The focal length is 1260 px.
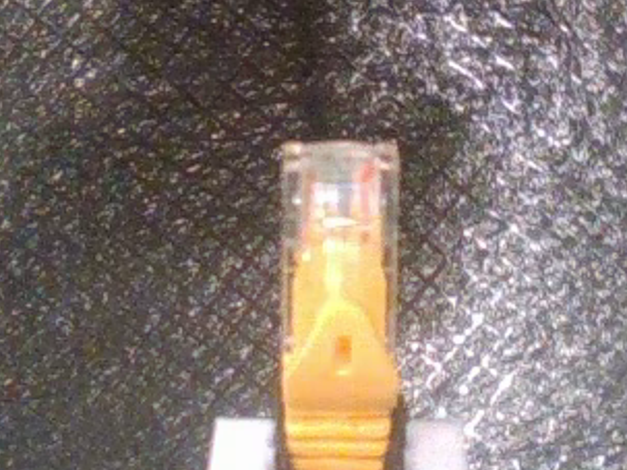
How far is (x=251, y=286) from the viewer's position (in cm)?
36.7

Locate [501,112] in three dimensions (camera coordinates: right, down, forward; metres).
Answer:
(0.054, -0.035, 0.361)

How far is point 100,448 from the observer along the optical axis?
37.2 cm

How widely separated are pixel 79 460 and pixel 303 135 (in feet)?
0.375

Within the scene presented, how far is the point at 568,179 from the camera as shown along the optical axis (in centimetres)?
36.3

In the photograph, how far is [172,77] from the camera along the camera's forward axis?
14.25 inches

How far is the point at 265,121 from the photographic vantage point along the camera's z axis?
36.2cm

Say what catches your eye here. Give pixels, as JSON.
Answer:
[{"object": "small clear plastic plug", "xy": [338, 187]}, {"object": "moulded boot", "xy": [338, 379]}]

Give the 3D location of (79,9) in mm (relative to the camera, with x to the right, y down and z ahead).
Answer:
(-67, -65, 361)

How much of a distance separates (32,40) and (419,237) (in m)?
0.125

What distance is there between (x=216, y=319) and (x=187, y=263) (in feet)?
0.060

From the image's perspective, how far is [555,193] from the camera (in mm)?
363

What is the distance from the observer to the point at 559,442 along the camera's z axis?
36.8 cm

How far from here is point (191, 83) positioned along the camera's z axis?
362 mm

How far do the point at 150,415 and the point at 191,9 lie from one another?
0.118 metres
